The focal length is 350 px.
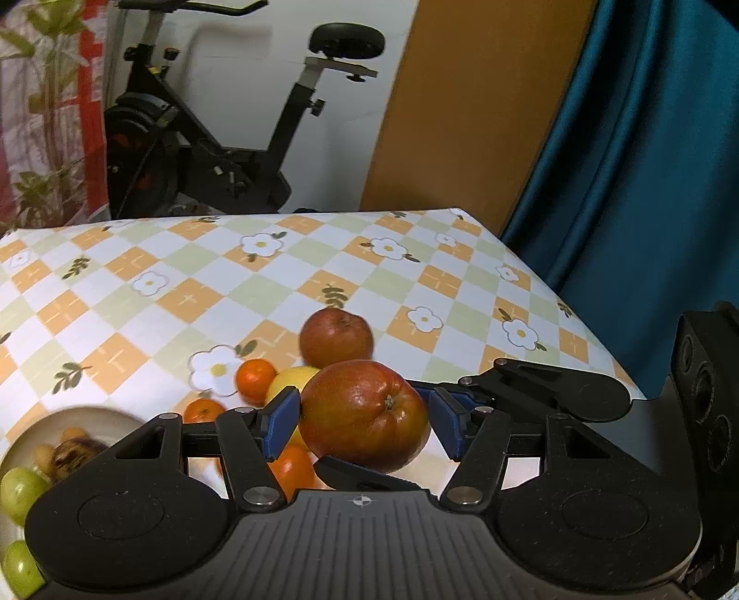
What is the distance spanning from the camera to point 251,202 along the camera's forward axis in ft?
3.323

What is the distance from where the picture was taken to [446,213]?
2.101 ft

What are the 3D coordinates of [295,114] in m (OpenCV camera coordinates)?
(-0.184, -0.545, 0.830)

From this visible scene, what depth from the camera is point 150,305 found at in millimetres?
310

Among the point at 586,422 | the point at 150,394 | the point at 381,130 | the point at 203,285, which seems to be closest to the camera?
the point at 586,422

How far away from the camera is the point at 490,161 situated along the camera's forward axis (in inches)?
23.47

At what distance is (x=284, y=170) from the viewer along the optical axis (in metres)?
1.215

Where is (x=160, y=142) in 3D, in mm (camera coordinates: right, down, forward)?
(-637, -536, 857)

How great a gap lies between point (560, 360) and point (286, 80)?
1169 millimetres

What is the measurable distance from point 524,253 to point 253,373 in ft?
2.145

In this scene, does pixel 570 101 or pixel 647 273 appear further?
pixel 570 101

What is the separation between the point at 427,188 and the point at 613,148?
382mm

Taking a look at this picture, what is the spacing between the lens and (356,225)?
517 millimetres

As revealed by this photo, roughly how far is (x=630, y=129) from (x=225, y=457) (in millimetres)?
696

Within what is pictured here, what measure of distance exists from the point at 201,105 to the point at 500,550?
4.706 ft

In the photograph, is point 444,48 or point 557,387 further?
point 444,48

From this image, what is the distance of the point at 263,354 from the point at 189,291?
0.385ft

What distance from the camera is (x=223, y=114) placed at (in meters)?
1.062

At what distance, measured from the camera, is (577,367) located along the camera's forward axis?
1.286ft

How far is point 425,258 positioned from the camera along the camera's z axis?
49.0cm

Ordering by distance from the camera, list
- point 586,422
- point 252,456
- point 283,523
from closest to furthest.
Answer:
1. point 283,523
2. point 252,456
3. point 586,422

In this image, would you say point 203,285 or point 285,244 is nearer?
point 203,285

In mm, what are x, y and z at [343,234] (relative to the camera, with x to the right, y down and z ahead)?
(-27, -111, 488)
